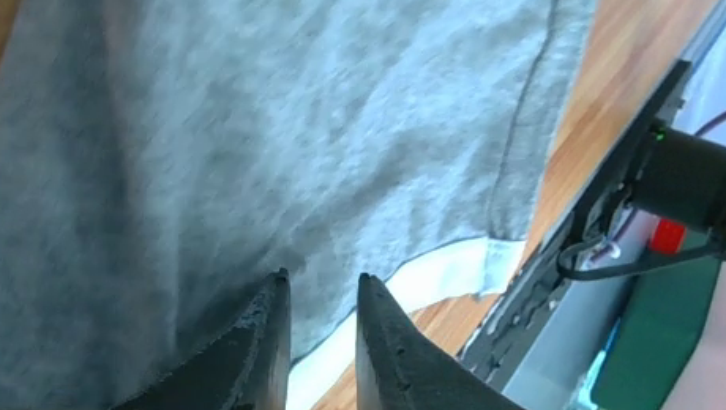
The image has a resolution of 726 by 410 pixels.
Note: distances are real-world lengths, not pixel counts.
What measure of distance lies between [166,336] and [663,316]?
833mm

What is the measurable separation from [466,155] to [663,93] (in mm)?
367

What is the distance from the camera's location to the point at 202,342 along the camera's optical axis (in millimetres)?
138

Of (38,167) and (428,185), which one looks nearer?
(38,167)

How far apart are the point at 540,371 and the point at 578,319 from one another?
8.7 centimetres

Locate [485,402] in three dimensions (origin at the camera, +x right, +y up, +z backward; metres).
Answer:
(0.015, -0.024, -0.083)

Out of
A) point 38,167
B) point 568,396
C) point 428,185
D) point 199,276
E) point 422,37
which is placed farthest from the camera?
point 568,396

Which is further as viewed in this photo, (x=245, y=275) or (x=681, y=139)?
(x=681, y=139)

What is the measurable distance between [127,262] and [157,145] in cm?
2.2

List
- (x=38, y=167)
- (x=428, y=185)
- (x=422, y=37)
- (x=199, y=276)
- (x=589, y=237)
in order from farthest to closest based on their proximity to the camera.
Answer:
(x=589, y=237), (x=428, y=185), (x=422, y=37), (x=199, y=276), (x=38, y=167)

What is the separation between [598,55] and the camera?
334 millimetres

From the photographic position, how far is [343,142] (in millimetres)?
154

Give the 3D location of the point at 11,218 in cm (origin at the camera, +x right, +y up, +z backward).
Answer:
(-5.2, -0.2, -9.7)

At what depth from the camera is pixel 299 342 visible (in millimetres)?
168

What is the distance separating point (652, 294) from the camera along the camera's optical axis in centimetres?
87.0

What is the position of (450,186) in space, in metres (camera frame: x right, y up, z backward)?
(0.025, 0.005, -0.202)

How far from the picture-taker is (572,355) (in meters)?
0.70

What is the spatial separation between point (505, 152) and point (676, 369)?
735mm

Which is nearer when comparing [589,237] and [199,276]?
[199,276]

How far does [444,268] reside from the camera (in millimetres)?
217

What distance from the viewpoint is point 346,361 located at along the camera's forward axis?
195 millimetres

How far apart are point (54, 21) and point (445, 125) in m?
0.12

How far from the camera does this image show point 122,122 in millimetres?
104
